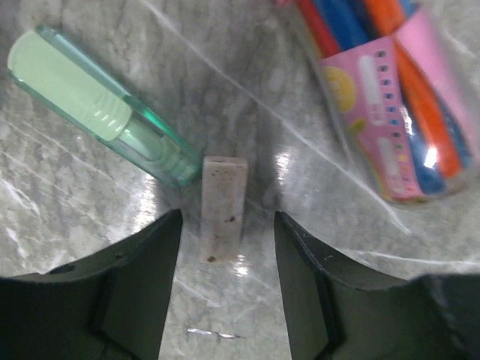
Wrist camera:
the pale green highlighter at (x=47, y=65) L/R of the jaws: left
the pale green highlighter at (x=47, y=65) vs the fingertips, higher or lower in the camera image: higher
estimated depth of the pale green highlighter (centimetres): 11.2
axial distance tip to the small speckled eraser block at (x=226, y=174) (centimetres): 0.7
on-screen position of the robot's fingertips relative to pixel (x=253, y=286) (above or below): above
